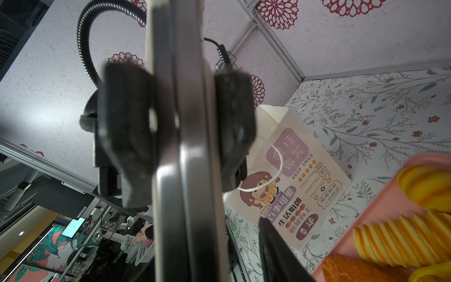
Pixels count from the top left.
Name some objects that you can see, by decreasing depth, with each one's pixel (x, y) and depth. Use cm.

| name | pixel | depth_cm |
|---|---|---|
| white paper bag | [310, 182] | 34.8 |
| pink tray | [390, 202] | 31.5 |
| orange bread | [336, 267] | 28.4 |

